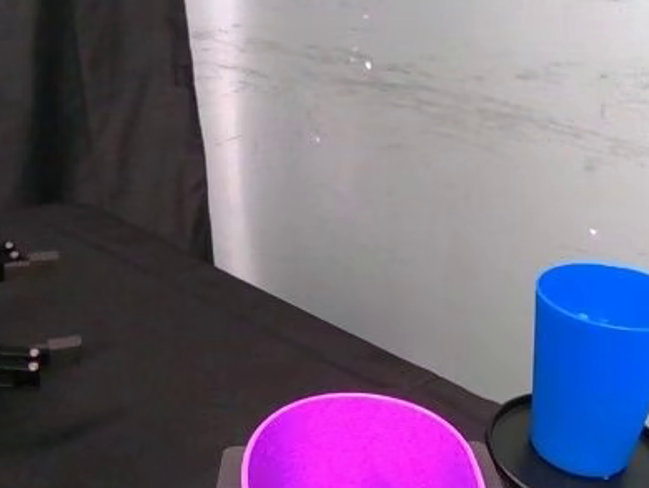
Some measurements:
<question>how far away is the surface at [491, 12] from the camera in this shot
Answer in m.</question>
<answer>Roughly 0.72 m from the viewpoint.</answer>
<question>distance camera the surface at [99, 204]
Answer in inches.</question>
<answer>Close to 38 in.</answer>
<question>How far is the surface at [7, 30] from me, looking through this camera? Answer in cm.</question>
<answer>78 cm or so.</answer>
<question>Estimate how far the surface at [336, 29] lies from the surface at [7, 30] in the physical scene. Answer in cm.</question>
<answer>Just about 41 cm.</answer>
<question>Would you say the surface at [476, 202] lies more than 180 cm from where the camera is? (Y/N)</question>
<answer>N</answer>
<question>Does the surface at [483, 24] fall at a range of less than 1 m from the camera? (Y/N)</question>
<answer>Y</answer>
